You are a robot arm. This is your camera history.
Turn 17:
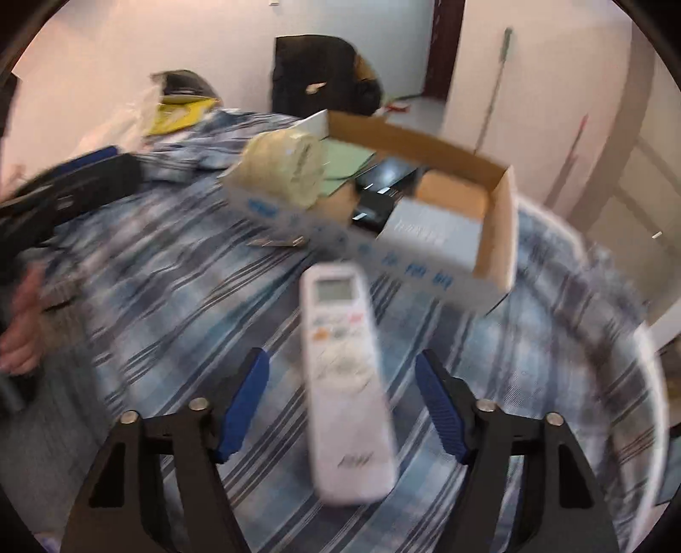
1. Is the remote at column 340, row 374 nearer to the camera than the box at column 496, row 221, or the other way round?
the remote
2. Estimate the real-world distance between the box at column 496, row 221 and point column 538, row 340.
around 121 mm
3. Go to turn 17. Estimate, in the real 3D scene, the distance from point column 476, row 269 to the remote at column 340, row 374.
around 153 mm
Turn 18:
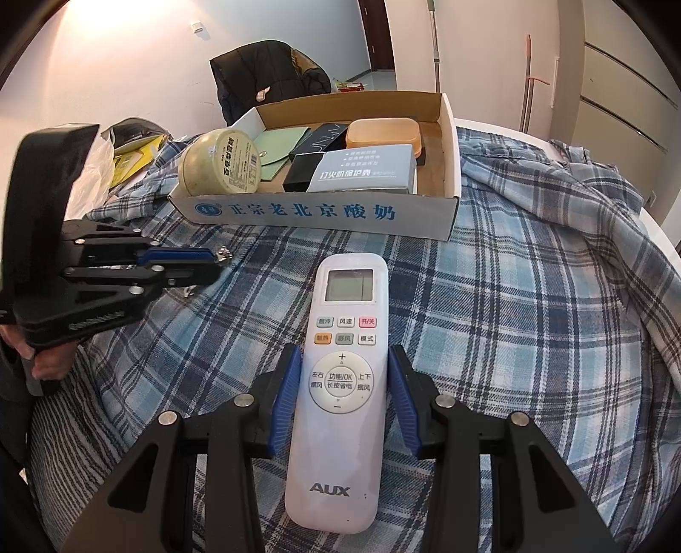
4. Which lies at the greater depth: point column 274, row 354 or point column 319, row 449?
point column 274, row 354
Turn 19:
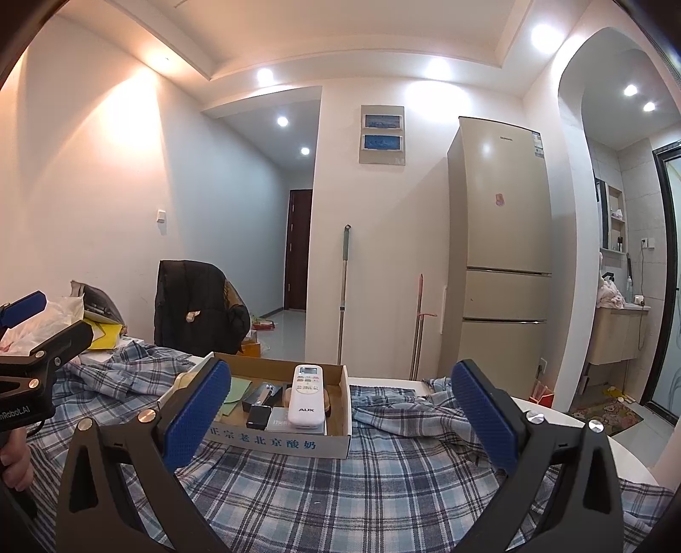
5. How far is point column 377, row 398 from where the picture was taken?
around 382 mm
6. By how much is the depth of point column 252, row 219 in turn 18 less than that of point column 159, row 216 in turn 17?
36 mm
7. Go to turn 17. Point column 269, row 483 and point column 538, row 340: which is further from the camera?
point column 538, row 340
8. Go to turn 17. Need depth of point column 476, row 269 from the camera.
around 198 mm
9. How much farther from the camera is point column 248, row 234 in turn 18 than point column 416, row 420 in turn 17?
65 mm
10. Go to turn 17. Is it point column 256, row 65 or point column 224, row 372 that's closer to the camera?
point column 224, row 372
